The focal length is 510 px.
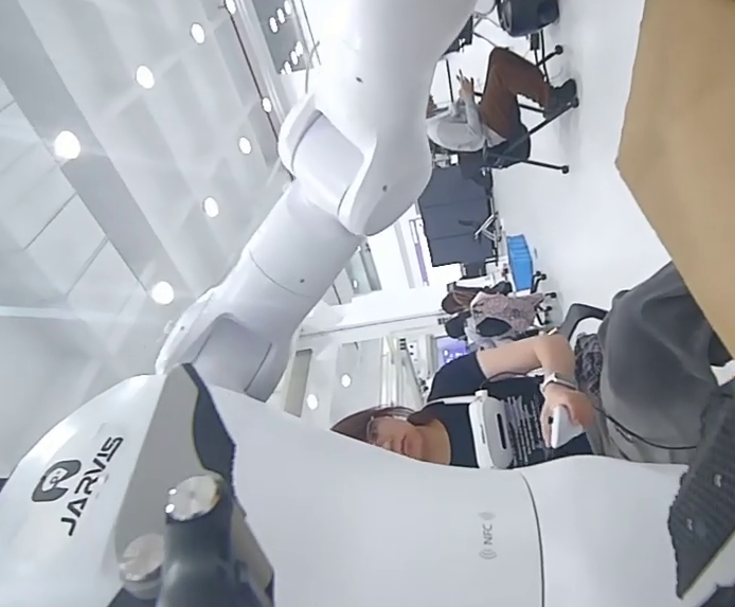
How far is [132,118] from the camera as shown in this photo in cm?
535.0

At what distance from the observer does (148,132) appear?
5509 millimetres

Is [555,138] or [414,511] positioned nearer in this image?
[414,511]

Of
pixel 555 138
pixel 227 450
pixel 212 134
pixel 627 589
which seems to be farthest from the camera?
pixel 212 134

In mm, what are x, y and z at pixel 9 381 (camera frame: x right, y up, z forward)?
(-2781, -625, 4324)

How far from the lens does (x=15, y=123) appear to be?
4587 millimetres

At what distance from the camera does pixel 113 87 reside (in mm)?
5211

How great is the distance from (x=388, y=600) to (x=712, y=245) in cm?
30.4

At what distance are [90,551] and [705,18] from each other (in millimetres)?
431

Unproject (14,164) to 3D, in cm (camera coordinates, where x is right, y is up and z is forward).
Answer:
(-281.2, 109.0, 454.3)

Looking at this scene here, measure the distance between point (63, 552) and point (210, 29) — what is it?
700.0cm

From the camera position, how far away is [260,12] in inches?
263.34

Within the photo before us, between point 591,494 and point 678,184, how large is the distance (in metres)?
0.264

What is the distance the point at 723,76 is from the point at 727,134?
0.074 feet

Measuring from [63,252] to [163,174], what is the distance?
1282 mm

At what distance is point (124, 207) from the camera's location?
5188 mm

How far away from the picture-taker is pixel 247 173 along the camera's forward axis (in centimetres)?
664.5

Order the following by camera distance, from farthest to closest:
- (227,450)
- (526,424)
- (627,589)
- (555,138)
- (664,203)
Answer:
(555,138) > (526,424) > (627,589) > (664,203) > (227,450)

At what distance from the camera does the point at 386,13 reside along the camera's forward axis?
23.8 centimetres

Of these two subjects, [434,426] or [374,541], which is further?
[434,426]

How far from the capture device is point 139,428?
1.279ft

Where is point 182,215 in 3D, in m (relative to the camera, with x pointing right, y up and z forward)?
(-1.931, 0.883, 5.742)

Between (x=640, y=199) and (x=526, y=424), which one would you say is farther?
(x=526, y=424)
